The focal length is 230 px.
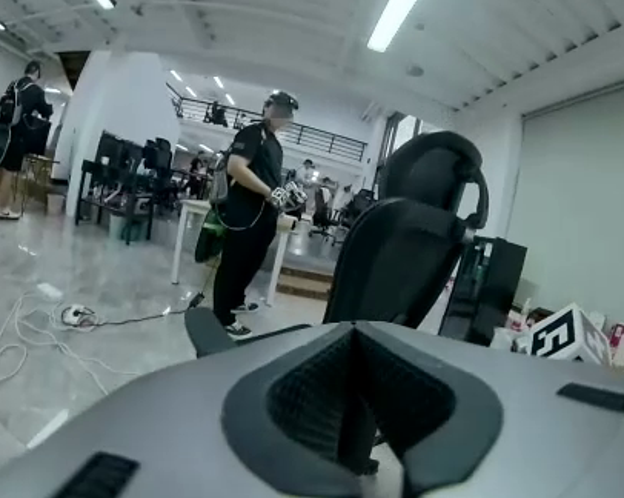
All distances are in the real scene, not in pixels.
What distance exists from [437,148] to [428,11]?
2.292 meters

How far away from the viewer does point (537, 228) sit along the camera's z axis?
1.718 meters

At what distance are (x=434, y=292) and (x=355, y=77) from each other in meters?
3.265

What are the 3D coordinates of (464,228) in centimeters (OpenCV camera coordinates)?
(28.2, -3.1, 37.3)

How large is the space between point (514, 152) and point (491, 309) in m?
1.843

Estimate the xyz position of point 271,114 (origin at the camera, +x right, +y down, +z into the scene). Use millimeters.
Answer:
(-307, -911, 1438)

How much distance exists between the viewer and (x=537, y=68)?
1264mm

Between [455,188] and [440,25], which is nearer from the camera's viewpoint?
[455,188]

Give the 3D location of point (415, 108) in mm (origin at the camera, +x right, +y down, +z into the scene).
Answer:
(1501, -2071, 2800)

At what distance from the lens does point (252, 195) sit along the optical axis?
1.442m

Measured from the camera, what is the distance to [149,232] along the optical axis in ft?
10.227

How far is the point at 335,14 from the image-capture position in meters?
1.649

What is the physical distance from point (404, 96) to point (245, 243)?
3.069 metres

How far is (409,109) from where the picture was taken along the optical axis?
281.4 cm

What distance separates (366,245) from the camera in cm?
31.6

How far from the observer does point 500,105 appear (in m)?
1.903

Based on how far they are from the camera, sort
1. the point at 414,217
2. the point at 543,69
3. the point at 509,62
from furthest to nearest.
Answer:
the point at 509,62 > the point at 543,69 > the point at 414,217

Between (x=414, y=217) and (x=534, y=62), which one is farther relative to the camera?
(x=534, y=62)

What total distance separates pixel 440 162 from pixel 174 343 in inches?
66.92

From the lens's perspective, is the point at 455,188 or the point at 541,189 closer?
the point at 455,188

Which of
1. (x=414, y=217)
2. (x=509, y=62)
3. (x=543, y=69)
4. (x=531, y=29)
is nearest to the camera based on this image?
(x=414, y=217)

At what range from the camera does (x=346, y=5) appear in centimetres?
149.1
